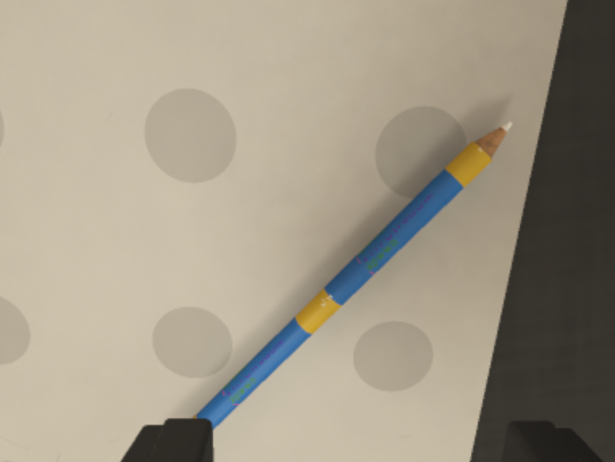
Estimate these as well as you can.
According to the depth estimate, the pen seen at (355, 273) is 14 centimeters from the camera.
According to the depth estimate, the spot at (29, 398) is 16 centimeters from the camera.
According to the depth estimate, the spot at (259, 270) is 15 centimeters from the camera.
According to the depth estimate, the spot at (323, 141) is 14 centimeters from the camera.
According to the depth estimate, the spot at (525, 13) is 13 centimeters from the camera.
